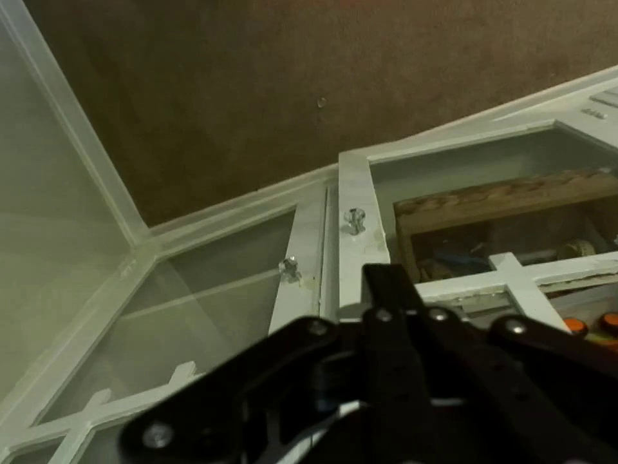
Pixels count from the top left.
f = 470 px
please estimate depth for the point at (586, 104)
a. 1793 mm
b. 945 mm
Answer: b
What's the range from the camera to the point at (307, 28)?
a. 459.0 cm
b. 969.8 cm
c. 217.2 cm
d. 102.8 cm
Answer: d
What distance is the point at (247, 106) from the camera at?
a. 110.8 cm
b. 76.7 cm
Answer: a
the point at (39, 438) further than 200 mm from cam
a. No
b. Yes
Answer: b
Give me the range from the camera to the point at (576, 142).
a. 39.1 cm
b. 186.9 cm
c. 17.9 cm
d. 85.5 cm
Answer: d
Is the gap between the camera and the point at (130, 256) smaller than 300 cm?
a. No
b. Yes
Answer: b
